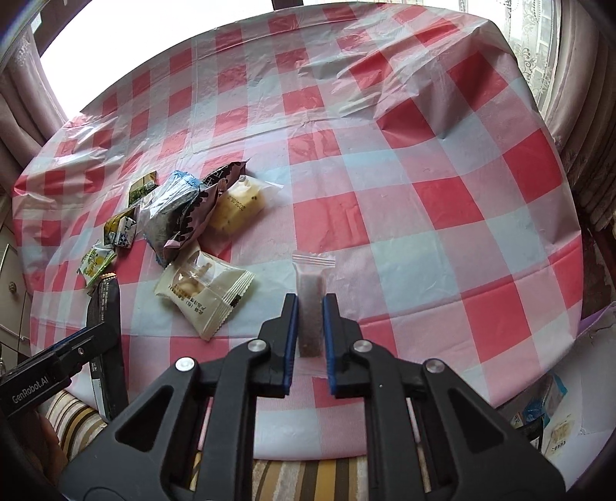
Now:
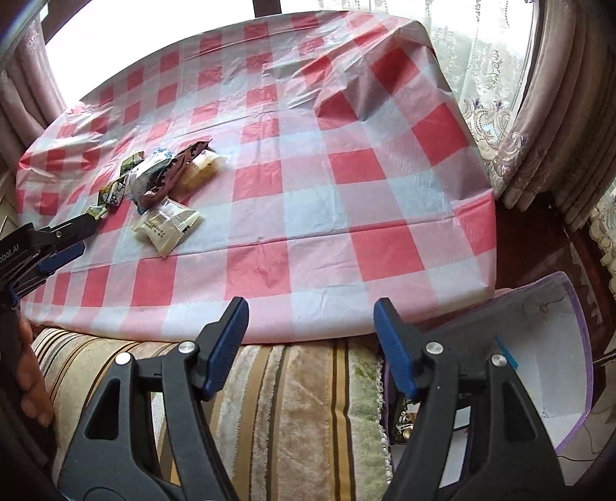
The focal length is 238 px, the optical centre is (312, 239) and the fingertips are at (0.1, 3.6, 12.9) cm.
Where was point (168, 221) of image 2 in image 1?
[207, 289]
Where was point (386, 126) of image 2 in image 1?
[472, 149]
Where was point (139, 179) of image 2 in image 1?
[154, 219]
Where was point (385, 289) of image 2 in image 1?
[500, 367]
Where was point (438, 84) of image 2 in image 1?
[531, 104]
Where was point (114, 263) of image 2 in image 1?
[134, 334]
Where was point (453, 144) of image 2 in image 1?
[549, 180]
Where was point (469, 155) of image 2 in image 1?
[564, 193]
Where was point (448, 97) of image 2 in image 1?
[542, 122]
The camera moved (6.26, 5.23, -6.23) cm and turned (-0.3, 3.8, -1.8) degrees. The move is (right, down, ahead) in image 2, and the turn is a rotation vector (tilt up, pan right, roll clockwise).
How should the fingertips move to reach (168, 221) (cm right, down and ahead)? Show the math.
Same point in image 1: (207, 289)
Lens distortion: too large to triangulate
Depth: about 21.7 cm
Right of the camera: about -15.1 cm
Down from the camera: about -1.9 cm
Offset = (right, down, depth) - fingertips = (-15.1, -1.9, 21.7) - (0.1, 3.6, 12.9) = (-15.2, -5.5, 8.8) cm
Between the fingers? no
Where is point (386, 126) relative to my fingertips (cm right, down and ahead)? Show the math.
Same point in image 1: (472, 149)
Lens distortion: too large to triangulate
Depth: about 26.5 cm
Right of the camera: about 9.4 cm
Down from the camera: about -14.2 cm
Offset = (right, down, depth) - fingertips = (9.4, -14.2, 26.5) - (0.1, 3.6, 12.9) = (9.3, -17.8, 13.6) cm
Between the fingers? no
